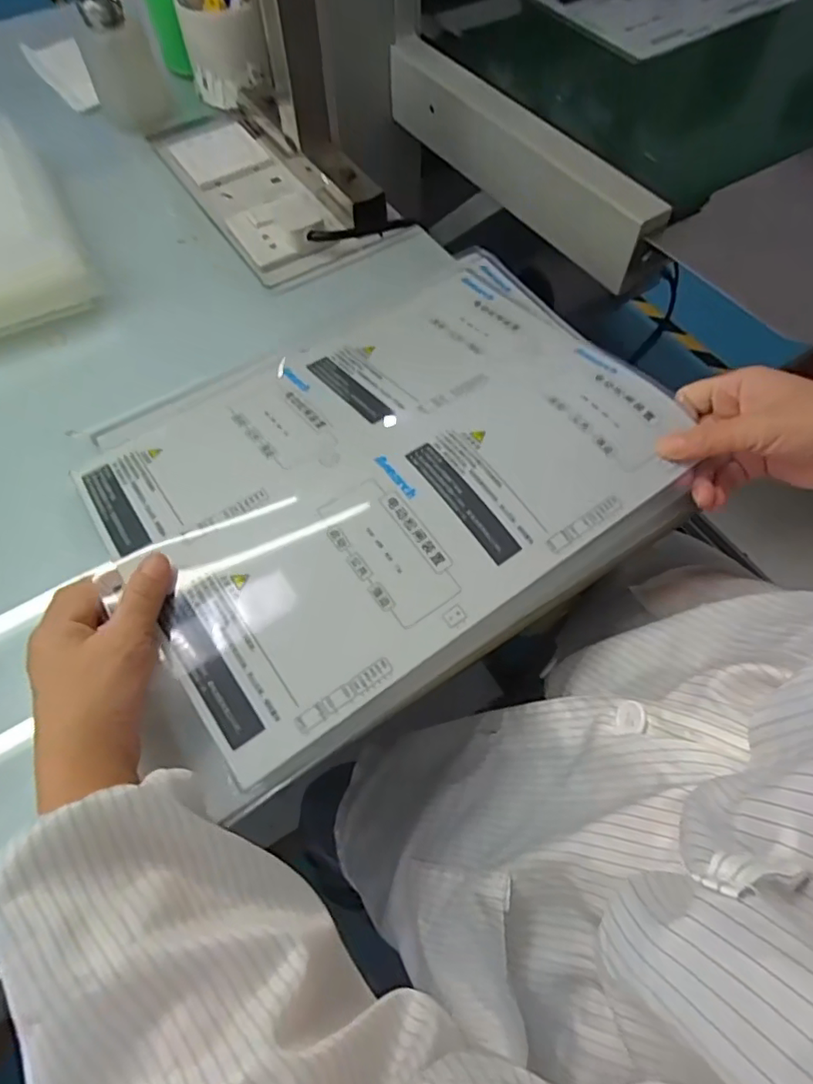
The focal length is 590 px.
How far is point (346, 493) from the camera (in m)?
0.396
